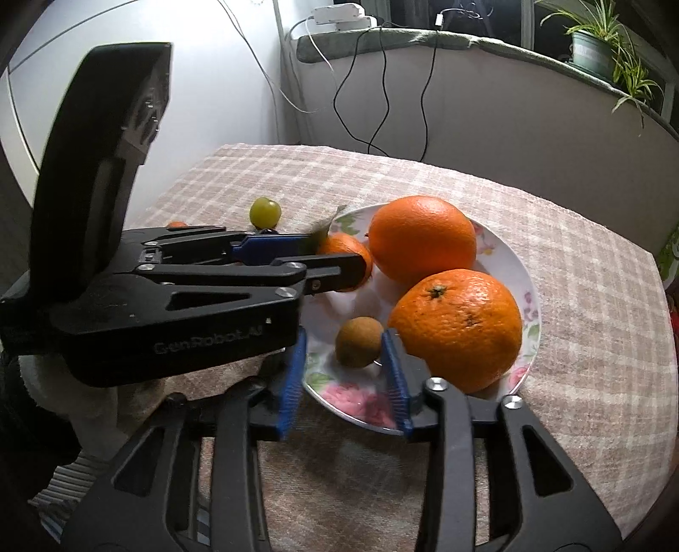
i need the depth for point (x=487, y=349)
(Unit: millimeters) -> 95mm.
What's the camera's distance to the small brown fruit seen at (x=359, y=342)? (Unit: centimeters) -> The small brown fruit seen at (x=359, y=342) sits about 11.0cm away.
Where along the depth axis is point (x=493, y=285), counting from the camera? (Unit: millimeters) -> Approximately 114mm.
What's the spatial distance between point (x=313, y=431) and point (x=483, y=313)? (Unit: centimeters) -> That's roughly 11.8cm.
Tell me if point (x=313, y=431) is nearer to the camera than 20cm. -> yes
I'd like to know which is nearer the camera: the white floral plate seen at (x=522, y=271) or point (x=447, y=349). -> Point (x=447, y=349), by the look of it.
